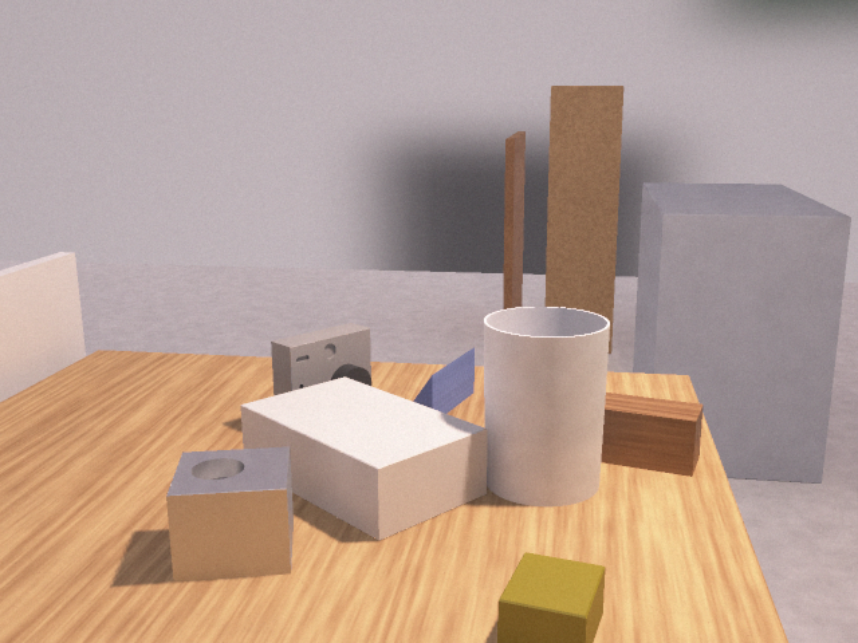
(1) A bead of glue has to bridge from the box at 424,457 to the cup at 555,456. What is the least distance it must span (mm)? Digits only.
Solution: 6
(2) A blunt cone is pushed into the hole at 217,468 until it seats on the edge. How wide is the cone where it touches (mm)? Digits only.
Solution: 36
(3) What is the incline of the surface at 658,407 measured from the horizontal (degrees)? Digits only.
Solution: 0
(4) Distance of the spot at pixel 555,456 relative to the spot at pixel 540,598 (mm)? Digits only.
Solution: 188
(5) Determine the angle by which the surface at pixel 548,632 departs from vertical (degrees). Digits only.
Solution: 0
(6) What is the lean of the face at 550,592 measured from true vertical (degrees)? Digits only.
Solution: 90
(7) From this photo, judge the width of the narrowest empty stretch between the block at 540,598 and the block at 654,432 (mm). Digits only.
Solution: 232
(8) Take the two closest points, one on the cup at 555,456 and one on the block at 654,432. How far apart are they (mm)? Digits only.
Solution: 12
